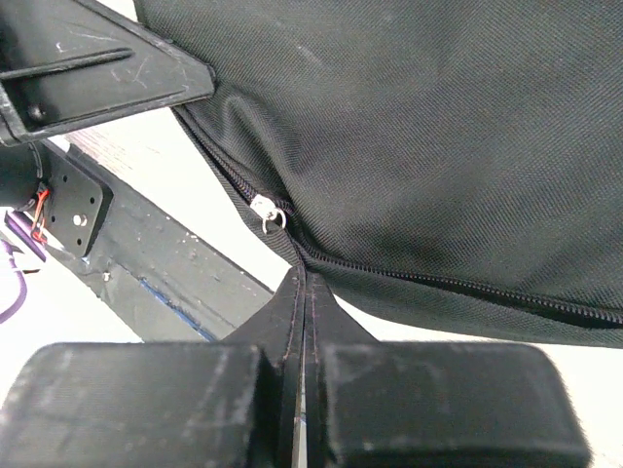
Operator: Could you estimate how far the bag at pixel <438, 127> is from the camera, in cm? Reply in plain English.
Robot: The bag at pixel <438, 127> lies at roughly 15.7 cm from the camera.
Operator: Checking: how far is point <510, 278> from my camera right now, in cm? Reply in plain English.
Robot: Judging by eye, point <510, 278> is 15.7 cm from the camera.
Operator: Need to know if point <22, 273> is further from the camera than point <23, 59>.
Robot: yes
Operator: Report the depth value at point <59, 158>. Measure in cm. Reply in plain English.
Robot: Along the camera's viewing axis, point <59, 158> is 33.2 cm out.
